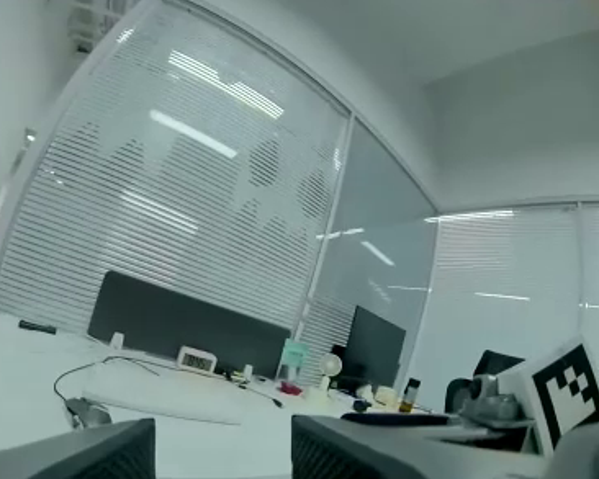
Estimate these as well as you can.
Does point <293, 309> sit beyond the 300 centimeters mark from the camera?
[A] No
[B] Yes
[A] No
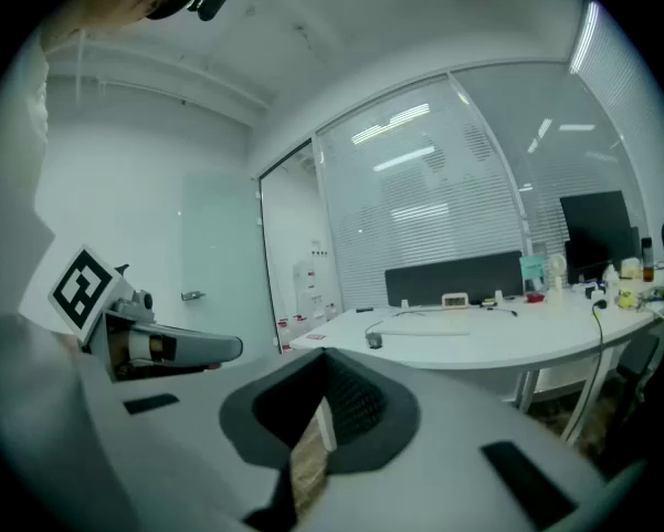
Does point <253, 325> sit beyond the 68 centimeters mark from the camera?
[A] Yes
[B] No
[A] Yes
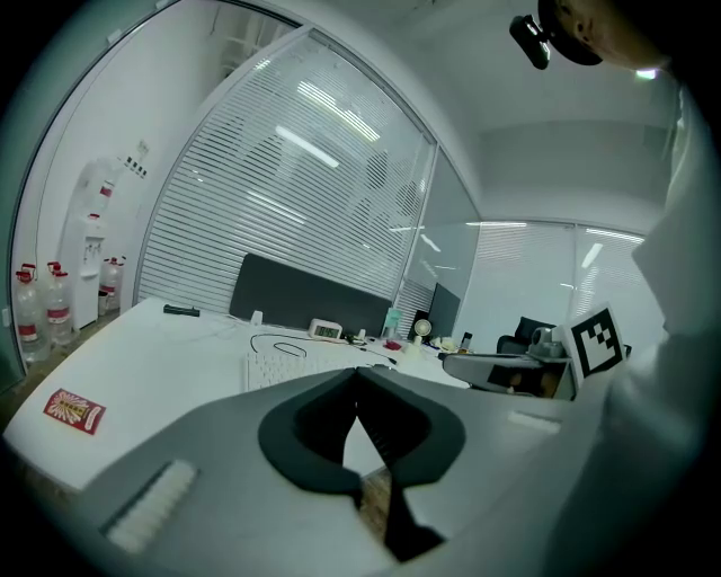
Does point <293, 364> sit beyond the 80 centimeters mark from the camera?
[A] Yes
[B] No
[B] No
